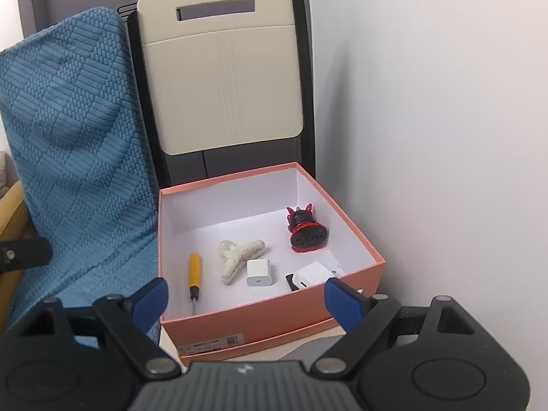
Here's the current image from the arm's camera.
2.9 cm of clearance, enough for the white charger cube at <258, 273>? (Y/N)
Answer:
N
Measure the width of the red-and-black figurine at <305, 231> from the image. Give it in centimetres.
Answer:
The red-and-black figurine at <305, 231>: about 6.1 cm.
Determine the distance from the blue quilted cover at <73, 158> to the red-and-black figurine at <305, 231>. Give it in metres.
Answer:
Estimated: 0.480 m.
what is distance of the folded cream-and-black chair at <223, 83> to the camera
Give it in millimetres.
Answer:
475 mm or so.
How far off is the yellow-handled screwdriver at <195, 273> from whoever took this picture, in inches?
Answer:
19.0 in from the camera.
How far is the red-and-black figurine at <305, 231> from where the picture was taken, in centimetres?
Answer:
It's roughly 48.7 cm from the lens.
